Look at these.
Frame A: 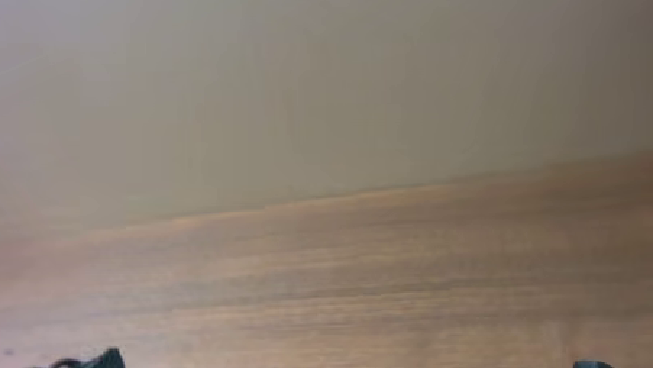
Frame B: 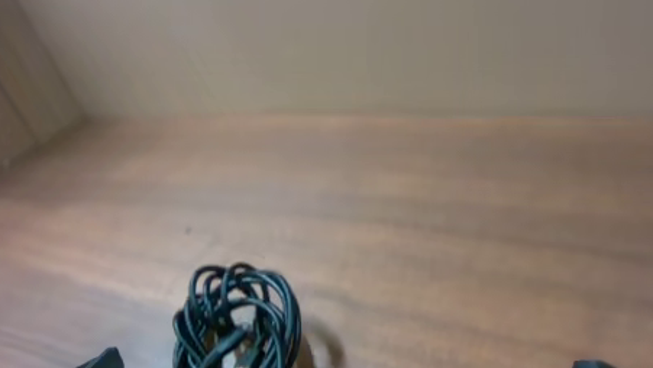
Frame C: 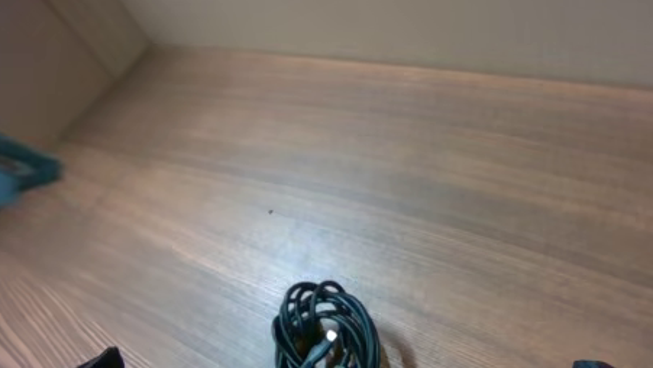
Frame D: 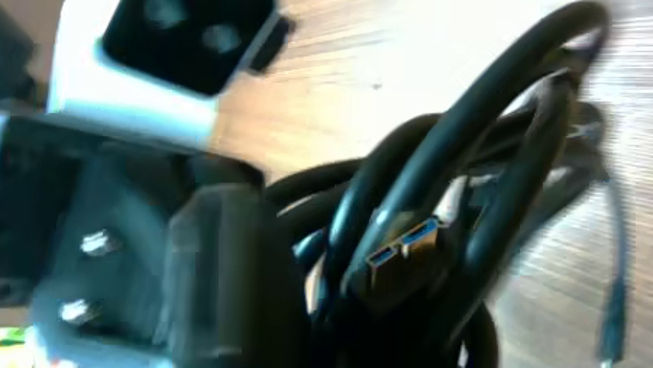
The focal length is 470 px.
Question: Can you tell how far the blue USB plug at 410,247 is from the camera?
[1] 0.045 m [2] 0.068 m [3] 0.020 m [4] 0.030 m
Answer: 2

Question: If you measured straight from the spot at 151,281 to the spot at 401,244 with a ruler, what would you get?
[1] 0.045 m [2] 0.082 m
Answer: 2

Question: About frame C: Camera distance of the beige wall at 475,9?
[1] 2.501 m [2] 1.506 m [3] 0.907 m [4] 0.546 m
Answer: 4

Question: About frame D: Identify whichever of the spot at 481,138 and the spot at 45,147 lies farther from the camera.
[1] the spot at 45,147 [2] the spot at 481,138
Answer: 1

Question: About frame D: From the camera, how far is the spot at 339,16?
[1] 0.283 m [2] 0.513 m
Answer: 2

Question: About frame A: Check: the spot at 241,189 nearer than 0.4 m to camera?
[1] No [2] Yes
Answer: 1

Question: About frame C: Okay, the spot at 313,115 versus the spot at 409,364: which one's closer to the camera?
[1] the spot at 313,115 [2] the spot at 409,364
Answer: 2

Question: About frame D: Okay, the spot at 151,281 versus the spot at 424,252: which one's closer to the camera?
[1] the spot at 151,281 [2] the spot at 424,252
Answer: 2

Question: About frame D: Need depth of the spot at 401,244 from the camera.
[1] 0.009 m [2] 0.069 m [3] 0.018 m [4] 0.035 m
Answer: 2

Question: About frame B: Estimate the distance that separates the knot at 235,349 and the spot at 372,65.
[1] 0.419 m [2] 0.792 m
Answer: 1

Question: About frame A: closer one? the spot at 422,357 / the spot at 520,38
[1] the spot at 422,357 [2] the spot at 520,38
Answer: 1

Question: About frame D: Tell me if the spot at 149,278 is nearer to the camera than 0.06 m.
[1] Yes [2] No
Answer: 2

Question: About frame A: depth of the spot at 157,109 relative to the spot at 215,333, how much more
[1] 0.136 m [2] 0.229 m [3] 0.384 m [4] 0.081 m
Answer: 2

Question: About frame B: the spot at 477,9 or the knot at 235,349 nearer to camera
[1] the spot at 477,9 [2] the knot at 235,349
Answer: 2

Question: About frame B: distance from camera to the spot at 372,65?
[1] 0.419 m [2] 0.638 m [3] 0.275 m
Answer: 2

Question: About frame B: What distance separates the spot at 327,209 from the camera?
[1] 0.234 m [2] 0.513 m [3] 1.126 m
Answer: 2

